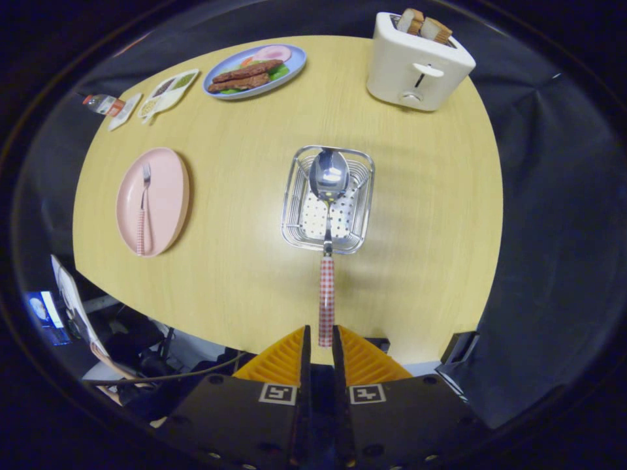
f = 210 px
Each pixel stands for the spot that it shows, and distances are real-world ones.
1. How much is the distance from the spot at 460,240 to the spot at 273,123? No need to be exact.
14 inches
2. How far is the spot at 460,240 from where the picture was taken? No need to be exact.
10 inches
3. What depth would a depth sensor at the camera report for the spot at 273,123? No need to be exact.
11 inches
